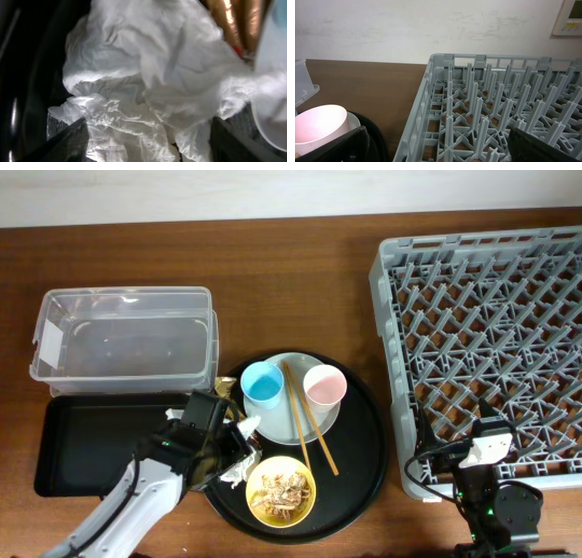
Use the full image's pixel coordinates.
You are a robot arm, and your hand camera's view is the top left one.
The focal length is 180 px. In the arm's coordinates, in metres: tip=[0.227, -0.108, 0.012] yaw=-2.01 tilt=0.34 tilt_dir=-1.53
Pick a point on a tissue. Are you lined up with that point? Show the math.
Tissue: at (145, 68)
Where the gripper would land: (148, 124)
Gap right in the picture ~ 0.002 m
Gap up in the picture ~ 0.029 m
Picture right, in the arm's axes = (cos(yaw), sin(yaw)) = (cos(-2.01), sin(-2.01)) = (-0.425, -0.905)
Picture up, in the arm's axes = (-sin(yaw), cos(yaw)) = (0.905, -0.425)
Move = gap right * picture right + gap up * picture up = 0.002 * (-0.425, -0.905) + 0.029 * (0.905, -0.425) = (0.025, -0.014) m
Goal = tip + move = (0.227, -0.108) + (0.025, -0.014) = (0.252, -0.122) m
Length of the move = sqrt(0.025**2 + (-0.014)**2) = 0.029 m
Lined up (within 0.02 m)? 0.029 >= 0.02, so no
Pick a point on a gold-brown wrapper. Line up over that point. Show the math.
Gold-brown wrapper: at (231, 1)
Where the gripper would land: (148, 124)
Gap right in the picture ~ 0.050 m
Gap up in the picture ~ 0.063 m
Picture right, in the arm's axes = (cos(yaw), sin(yaw)) = (cos(-2.01), sin(-2.01)) = (-0.425, -0.905)
Picture up, in the arm's axes = (-sin(yaw), cos(yaw)) = (0.905, -0.425)
Move = gap right * picture right + gap up * picture up = 0.050 * (-0.425, -0.905) + 0.063 * (0.905, -0.425) = (0.036, -0.072) m
Goal = tip + move = (0.227, -0.108) + (0.036, -0.072) = (0.263, -0.180) m
Length of the move = sqrt(0.036**2 + (-0.072)**2) = 0.080 m
Already lined up (within 0.02 m)? 0.080 >= 0.02, so no
